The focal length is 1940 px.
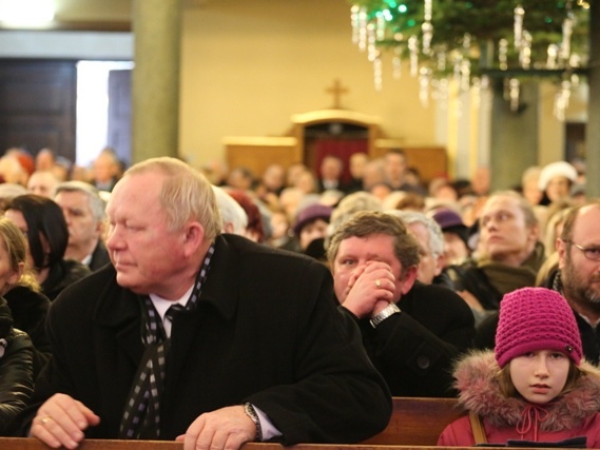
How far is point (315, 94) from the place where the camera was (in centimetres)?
3277

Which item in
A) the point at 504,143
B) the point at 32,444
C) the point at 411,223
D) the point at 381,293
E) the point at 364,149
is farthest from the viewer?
the point at 364,149

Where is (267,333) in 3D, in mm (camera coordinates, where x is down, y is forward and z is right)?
(320, 5721, -96)

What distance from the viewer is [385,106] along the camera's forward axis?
108ft

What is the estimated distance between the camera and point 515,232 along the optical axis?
11211mm

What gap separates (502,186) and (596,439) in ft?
63.1

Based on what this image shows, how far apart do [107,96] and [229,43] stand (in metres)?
2.55

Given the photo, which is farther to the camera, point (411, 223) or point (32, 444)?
point (411, 223)

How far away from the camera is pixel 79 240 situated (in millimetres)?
11267

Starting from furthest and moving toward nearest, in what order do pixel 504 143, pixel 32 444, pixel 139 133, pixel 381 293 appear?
pixel 504 143, pixel 139 133, pixel 381 293, pixel 32 444

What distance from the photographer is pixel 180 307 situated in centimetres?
576

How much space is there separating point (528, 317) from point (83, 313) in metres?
1.52

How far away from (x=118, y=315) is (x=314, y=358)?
0.60 meters

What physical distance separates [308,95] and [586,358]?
25.1 metres

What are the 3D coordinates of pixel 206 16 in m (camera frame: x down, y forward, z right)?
(-3.50, 32.53, -1.57)

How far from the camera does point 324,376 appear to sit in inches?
221

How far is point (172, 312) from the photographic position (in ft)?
19.0

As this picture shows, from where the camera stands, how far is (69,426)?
545 cm

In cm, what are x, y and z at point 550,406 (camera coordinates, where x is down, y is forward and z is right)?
(58, 625, 81)

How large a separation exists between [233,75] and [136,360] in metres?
27.2

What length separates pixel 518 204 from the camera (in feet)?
37.2

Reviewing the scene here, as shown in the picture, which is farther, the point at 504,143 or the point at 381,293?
the point at 504,143

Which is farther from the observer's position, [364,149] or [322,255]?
[364,149]
